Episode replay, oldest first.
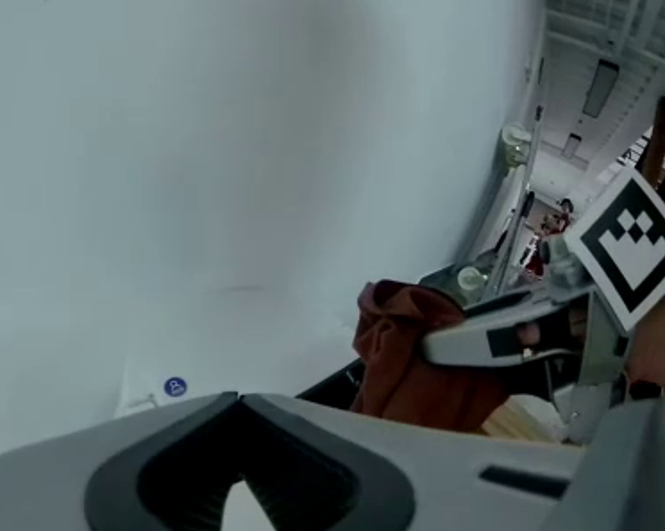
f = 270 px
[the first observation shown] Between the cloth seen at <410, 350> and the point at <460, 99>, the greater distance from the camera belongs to the point at <460, 99>.
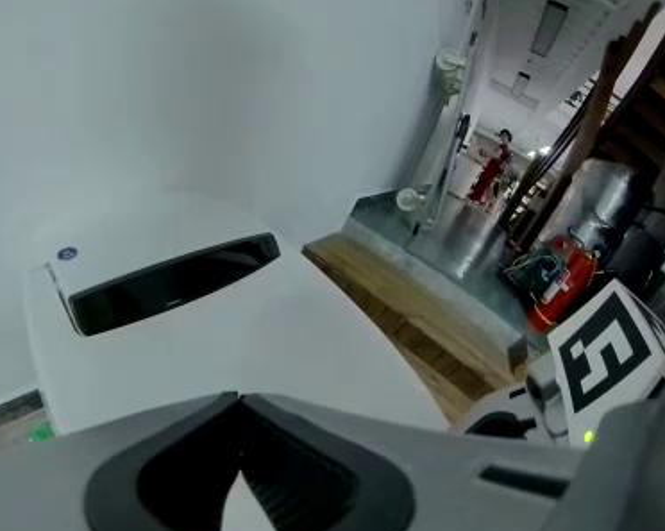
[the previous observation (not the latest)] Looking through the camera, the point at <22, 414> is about 7.4 inches away.
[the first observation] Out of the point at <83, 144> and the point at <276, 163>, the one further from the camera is the point at <276, 163>.
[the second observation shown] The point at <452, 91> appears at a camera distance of 68.4 inches.
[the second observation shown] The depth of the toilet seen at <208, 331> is 9.7 inches.
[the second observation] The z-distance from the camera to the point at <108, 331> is 7.0 inches.
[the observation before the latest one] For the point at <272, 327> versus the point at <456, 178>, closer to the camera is the point at <272, 327>.
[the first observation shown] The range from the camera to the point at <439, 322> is 8.5 inches.
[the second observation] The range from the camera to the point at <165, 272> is 9.4 inches.
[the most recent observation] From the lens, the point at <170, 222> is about 12.0 inches away.
